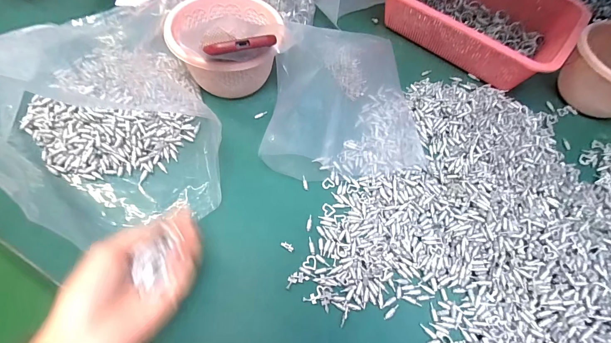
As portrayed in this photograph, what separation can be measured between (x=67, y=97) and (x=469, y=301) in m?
0.532

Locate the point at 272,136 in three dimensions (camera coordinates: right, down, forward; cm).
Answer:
(-3.9, -4.0, 37.1)

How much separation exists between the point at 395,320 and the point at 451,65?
44.4 cm

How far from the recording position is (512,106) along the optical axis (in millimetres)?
506

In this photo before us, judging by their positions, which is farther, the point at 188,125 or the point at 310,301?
the point at 188,125

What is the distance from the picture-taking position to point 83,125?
0.388 m

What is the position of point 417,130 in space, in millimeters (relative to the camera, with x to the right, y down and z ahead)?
(162, -60, 458)

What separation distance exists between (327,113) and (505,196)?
24.2cm

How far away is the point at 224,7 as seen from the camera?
46.4 centimetres

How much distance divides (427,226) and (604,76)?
356mm

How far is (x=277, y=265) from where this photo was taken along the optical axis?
341mm

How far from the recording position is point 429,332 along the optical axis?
32.1 cm

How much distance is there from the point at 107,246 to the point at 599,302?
1.522ft

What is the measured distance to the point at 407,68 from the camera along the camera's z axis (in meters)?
0.538

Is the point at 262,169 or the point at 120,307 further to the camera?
the point at 262,169

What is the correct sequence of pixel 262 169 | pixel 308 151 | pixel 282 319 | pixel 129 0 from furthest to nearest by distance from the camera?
1. pixel 129 0
2. pixel 262 169
3. pixel 308 151
4. pixel 282 319

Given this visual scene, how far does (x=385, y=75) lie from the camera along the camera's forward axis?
1.709ft

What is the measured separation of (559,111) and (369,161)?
0.357 meters

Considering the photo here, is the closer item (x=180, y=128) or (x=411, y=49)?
(x=180, y=128)

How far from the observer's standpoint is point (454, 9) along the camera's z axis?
582 mm

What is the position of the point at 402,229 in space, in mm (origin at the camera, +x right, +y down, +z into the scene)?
(113, 68, 372)

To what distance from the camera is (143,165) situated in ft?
1.281

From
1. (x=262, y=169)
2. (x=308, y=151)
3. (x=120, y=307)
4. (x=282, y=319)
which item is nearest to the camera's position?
(x=120, y=307)
